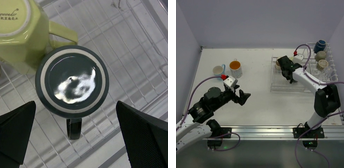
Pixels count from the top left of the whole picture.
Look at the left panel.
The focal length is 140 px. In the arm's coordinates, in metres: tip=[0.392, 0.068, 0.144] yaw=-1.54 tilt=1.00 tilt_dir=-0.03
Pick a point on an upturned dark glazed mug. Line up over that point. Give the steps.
Upturned dark glazed mug: at (72, 78)
Spot straight below the gripper: (75, 102)
Error right in the picture ≈ -0.003 m
Error up in the picture ≈ 0.026 m
Picture right, in the arm's axes = (cos(yaw), sin(yaw)) = (cos(-1.54), sin(-1.54)) = (0.031, -1.000)
Picture up, in the arm's axes = (-sin(yaw), cos(yaw)) = (1.000, 0.031)
Move = error right × picture right + error up × picture up = -0.003 × (0.031, -1.000) + 0.026 × (1.000, 0.031) = (0.026, 0.004) m
New position = tip + move = (0.392, 0.068) + (0.026, 0.004) = (0.418, 0.072) m
Distance to move = √(0.026² + 0.004²) = 0.026 m
Lined up before moving (within 0.02 m)? 0.026 ≥ 0.02, so no
